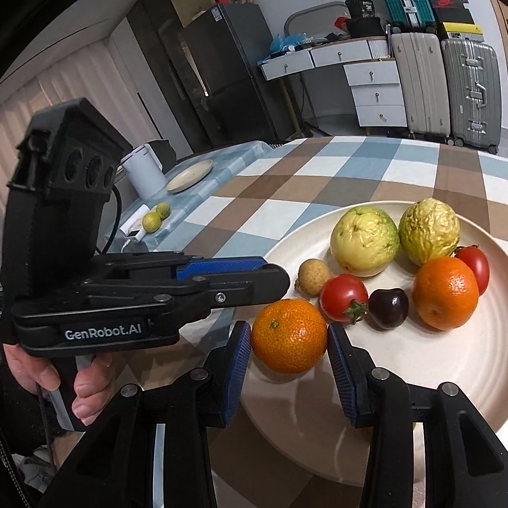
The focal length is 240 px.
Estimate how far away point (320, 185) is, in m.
0.358
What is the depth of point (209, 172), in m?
0.894
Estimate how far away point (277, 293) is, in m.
0.155
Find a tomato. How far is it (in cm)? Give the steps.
Position in the image: (343, 299)
Edge pixels: (320, 293), (367, 302)
Apparent size = sqrt((367 - 320)^2 + (302 - 293)^2) = 48 px
Real size: about 3.6 cm
Depth = focal length * real size / apparent size = 240 * 3.6 / 48 = 18.0 cm
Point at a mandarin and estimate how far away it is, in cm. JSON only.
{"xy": [445, 292], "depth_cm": 13.2}
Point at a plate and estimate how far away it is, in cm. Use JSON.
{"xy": [195, 173], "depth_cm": 91.7}
